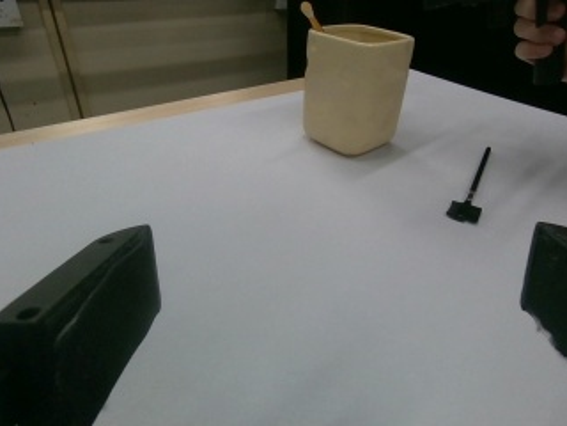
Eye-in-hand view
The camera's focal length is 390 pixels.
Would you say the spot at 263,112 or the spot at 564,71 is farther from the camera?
the spot at 263,112
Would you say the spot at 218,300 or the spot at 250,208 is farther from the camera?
the spot at 250,208
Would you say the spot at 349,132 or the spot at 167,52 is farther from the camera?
the spot at 167,52
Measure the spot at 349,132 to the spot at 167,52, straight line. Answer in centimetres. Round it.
134 cm
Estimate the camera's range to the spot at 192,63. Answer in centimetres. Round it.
157 cm
